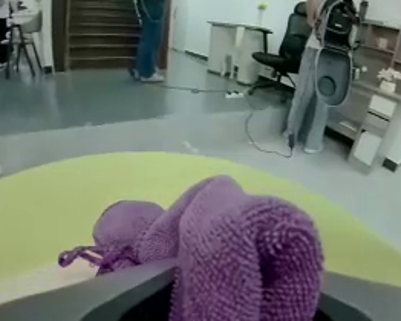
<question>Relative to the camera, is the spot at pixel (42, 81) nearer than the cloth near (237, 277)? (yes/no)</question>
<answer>No</answer>
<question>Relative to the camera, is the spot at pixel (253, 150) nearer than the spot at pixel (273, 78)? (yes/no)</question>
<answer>Yes</answer>
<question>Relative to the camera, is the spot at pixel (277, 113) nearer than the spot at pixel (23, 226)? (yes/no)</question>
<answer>No</answer>
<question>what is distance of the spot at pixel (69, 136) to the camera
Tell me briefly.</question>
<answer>About 136 cm from the camera.</answer>
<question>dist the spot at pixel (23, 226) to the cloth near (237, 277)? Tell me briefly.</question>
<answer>Around 30 cm, point to point.</answer>
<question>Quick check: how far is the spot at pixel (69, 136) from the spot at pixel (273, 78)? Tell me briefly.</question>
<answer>Close to 236 cm.</answer>
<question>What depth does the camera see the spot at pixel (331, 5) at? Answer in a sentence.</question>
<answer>Its depth is about 133 cm.</answer>
